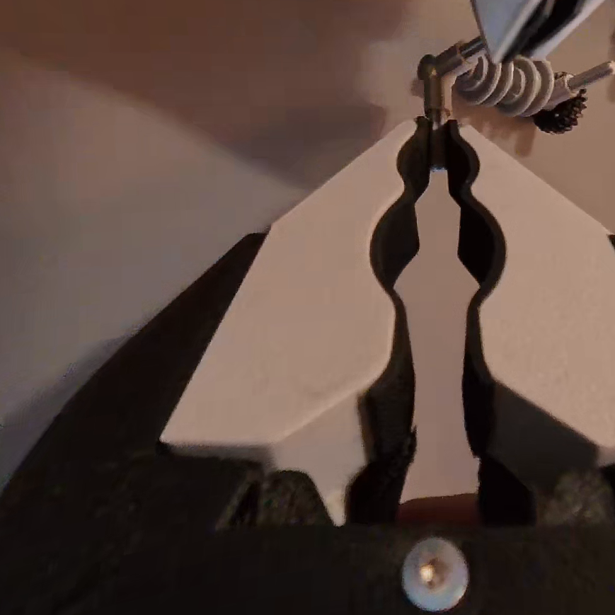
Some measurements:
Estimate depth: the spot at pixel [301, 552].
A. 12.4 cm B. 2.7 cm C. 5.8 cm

C.

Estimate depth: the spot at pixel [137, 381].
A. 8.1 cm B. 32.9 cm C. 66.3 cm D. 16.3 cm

A.

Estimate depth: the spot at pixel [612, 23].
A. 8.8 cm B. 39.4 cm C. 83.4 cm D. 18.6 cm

D.

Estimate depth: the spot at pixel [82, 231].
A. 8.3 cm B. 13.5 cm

B.

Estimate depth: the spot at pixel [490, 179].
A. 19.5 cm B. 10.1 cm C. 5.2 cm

B.

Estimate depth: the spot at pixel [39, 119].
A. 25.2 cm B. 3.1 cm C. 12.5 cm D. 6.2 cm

C.

